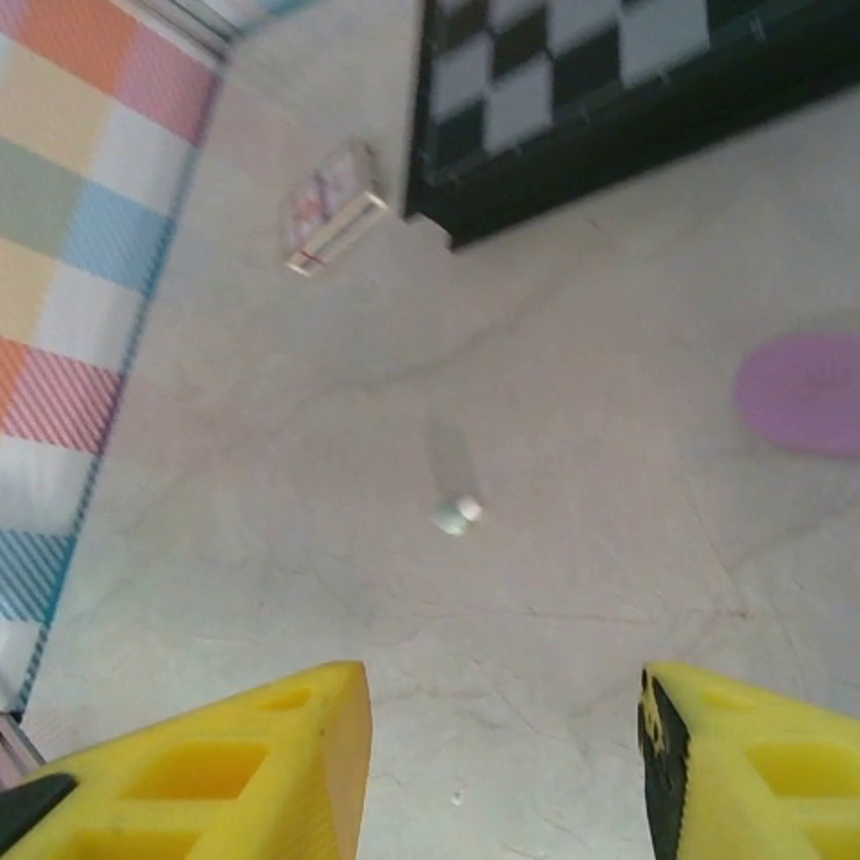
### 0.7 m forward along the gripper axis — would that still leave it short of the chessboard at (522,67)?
No.

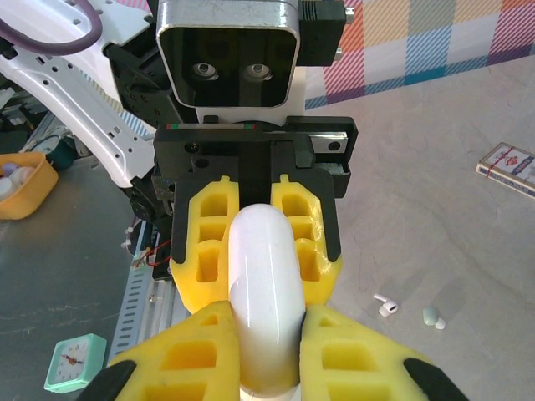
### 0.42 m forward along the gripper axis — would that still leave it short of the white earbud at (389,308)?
No.

